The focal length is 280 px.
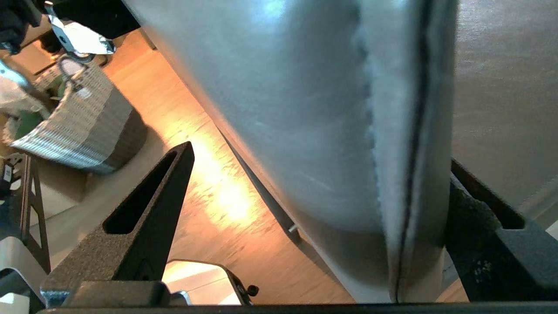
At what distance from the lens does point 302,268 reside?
0.761 metres

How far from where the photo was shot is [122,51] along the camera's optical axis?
1.901m

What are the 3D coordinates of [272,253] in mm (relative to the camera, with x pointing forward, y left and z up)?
(812, 29, -270)

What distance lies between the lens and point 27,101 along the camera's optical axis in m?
0.987

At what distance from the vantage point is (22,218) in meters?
0.414

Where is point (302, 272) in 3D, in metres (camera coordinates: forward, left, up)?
(0.754, -0.055, -0.303)

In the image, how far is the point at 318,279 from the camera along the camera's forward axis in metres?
0.733

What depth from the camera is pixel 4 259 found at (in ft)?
1.165

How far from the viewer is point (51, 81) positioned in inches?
40.16

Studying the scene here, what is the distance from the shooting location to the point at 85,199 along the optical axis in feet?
3.750

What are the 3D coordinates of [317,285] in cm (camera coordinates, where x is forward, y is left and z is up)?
(72.4, -9.0, -32.6)

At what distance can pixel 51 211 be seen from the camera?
1110mm

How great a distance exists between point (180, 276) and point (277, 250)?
0.294 meters
